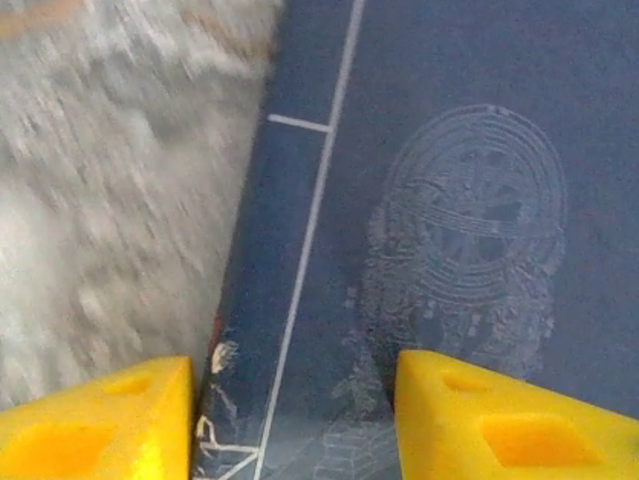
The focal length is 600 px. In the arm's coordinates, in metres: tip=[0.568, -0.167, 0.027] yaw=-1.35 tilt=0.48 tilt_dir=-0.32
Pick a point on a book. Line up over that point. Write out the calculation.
Book: pixel (522, 101)
Where the gripper would land: (285, 384)
Error right in the image ≈ 0.038 m
Error up in the image ≈ 0.044 m
Image right, in the arm's axes = (cos(yaw), sin(yaw)) = (cos(-1.35), sin(-1.35)) = (0.219, -0.976)
Image up, in the arm's axes = (-sin(yaw), cos(yaw)) = (0.976, 0.219)
Move = error right × image right + error up × image up = 0.038 × (0.219, -0.976) + 0.044 × (0.976, 0.219) = (0.051, -0.027) m
New position = tip + move = (0.568, -0.167) + (0.051, -0.027) = (0.619, -0.194) m
Length of the move = √(0.051² + (-0.027)²) = 0.058 m
Lined up to begin with (within 0.02 m)? 0.058 ≥ 0.02, so no
